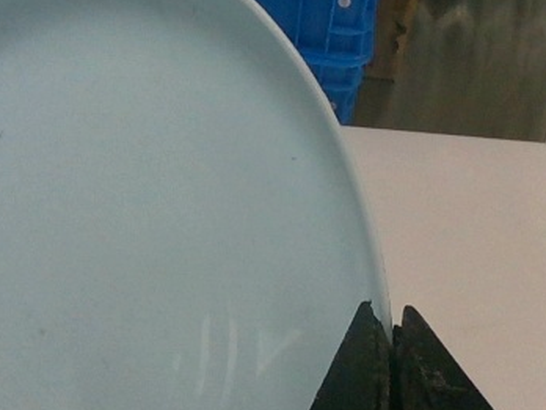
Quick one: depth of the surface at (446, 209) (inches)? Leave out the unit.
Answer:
19.3
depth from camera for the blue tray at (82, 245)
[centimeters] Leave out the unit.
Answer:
14.8
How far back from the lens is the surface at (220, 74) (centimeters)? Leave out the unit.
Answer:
12.9
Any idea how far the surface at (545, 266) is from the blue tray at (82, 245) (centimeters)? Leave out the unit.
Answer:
40.1
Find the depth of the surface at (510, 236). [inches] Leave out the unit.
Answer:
18.8
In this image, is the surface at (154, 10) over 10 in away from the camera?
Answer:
no
